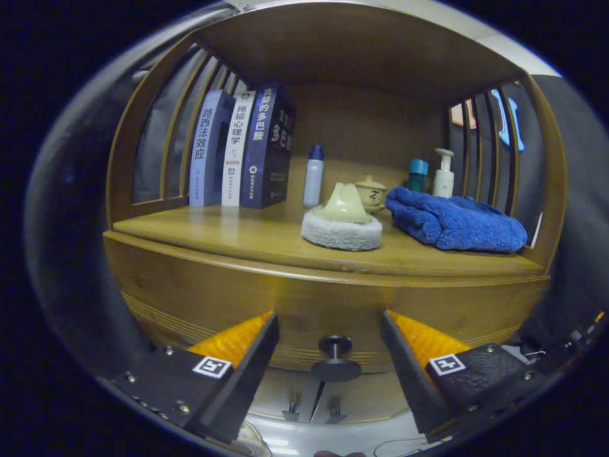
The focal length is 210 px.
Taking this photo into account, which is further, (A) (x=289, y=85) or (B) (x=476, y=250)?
(A) (x=289, y=85)

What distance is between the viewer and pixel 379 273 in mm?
142

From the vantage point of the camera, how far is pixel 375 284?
0.130 m

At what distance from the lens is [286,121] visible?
15.17 inches

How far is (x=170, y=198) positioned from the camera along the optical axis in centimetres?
28.5

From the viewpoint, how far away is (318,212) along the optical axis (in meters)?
0.190

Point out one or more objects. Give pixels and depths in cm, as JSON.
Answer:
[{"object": "towel", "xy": [455, 221], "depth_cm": 16.7}, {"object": "drawer", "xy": [328, 304], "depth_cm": 13.5}, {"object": "countertop", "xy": [252, 238], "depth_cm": 18.3}]

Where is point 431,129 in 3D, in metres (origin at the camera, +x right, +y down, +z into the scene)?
(0.308, -0.297, 0.399)

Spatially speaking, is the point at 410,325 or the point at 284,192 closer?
the point at 410,325

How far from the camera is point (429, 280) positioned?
13.2 centimetres

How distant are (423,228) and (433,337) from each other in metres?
0.146

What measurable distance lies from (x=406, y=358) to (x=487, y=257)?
0.592 ft

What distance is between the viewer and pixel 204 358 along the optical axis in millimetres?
69

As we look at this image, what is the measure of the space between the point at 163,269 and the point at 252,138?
0.893ft

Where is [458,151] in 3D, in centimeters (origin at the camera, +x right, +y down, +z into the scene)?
(34.8, -21.5, 35.2)

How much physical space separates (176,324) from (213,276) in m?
0.097

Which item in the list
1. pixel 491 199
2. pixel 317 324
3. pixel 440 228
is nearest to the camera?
pixel 317 324

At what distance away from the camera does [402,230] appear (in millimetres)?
258
